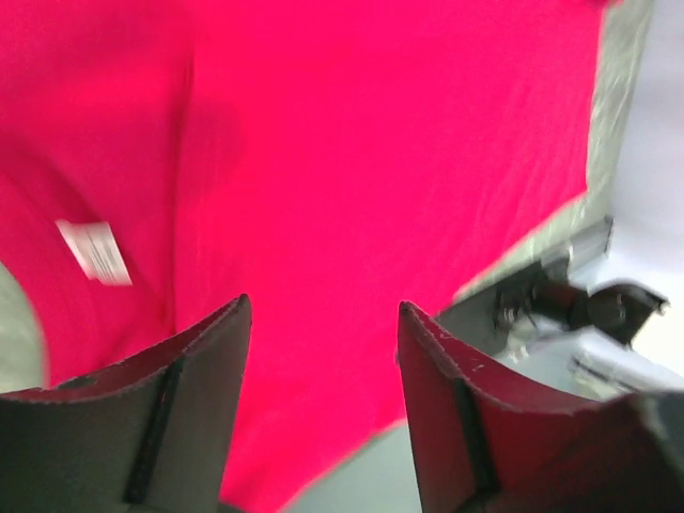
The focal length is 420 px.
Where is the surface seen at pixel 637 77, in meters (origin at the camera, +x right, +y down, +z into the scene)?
(0.464, -0.284, 0.646)

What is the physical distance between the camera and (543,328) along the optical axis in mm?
609

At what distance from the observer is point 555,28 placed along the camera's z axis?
1.469 feet

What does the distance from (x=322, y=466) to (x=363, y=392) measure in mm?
75

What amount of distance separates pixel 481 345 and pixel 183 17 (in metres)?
0.493

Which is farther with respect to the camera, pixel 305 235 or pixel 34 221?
pixel 305 235

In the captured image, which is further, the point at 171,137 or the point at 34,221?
the point at 171,137

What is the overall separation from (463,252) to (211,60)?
1.060ft

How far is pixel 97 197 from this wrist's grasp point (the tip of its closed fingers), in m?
0.147

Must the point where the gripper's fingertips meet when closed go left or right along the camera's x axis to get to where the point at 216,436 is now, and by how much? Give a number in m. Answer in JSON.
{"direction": "left", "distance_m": 0.027}

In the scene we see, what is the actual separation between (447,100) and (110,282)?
0.304 meters

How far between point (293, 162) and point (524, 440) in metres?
0.261

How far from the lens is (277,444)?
1.135 ft

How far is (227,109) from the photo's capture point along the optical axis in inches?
9.69

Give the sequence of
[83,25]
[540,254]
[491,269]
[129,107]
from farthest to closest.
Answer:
[540,254] > [491,269] > [129,107] > [83,25]

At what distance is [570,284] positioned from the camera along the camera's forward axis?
0.573 meters

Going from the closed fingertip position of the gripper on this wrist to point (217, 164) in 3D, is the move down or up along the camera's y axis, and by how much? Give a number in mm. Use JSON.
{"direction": "up", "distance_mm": 75}

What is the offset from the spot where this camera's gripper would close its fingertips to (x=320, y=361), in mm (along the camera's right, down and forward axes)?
(-12, 71, 211)

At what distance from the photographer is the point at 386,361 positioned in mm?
411

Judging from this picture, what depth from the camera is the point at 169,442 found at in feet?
0.262

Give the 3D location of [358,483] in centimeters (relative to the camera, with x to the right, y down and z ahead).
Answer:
(2.0, 24.7, 45.7)

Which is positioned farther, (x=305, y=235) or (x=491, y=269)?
(x=491, y=269)

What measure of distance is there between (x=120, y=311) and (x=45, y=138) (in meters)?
0.099

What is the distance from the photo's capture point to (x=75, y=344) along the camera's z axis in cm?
23.0

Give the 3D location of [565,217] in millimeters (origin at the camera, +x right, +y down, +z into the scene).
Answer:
(339, -63, 625)

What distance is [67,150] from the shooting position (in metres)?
0.203

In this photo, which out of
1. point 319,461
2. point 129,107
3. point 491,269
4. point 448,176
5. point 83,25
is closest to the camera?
point 83,25
